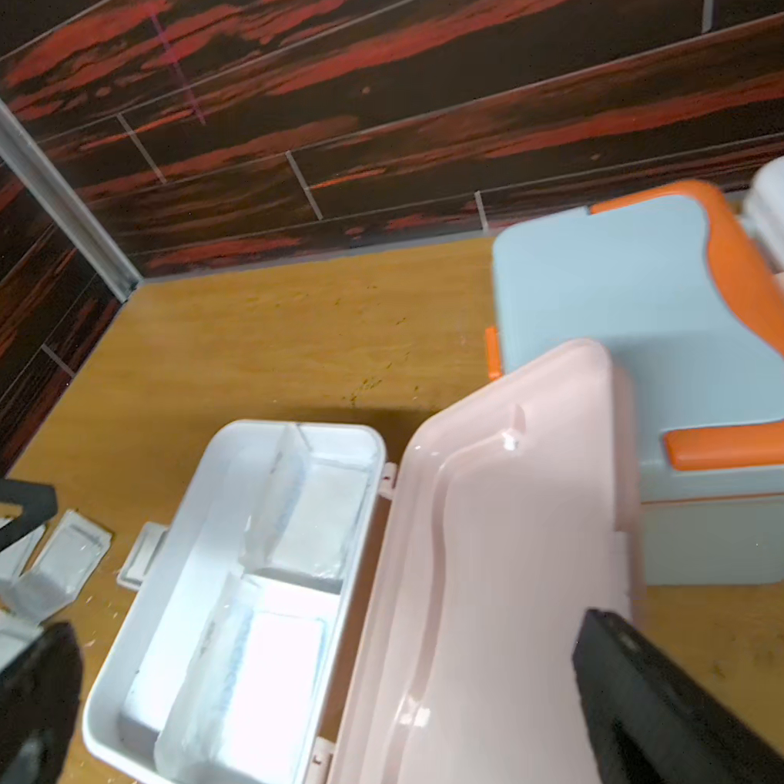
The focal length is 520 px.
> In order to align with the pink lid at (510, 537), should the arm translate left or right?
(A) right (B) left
(A) right
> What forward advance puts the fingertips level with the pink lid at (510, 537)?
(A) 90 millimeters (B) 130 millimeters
(B) 130 millimeters
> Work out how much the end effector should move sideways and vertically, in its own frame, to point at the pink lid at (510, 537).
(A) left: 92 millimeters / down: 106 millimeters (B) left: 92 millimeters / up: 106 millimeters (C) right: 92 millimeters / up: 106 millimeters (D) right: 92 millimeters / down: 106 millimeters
(D) right: 92 millimeters / down: 106 millimeters
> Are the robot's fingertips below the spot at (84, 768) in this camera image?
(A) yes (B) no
(B) no
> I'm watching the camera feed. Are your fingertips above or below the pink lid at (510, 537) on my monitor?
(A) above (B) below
(B) below
